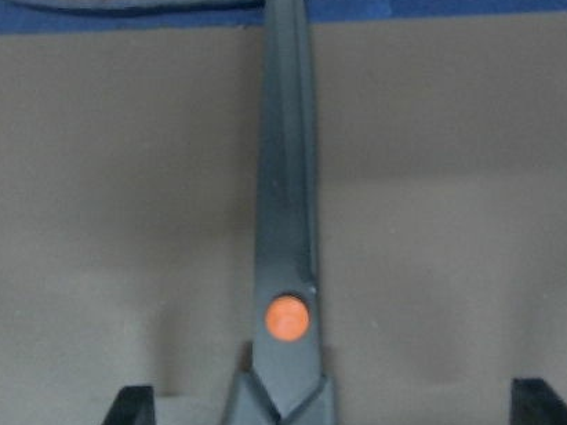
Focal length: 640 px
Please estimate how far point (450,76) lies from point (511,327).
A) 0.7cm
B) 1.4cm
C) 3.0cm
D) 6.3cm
D)
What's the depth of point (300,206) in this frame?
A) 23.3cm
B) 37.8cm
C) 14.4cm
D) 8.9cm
C)
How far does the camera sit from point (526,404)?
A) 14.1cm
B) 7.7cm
A)
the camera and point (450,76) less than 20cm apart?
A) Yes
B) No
A)
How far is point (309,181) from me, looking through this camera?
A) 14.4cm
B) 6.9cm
A)
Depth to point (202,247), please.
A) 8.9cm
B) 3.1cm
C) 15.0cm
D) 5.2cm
C)
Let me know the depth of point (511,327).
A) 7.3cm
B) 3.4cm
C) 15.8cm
C)
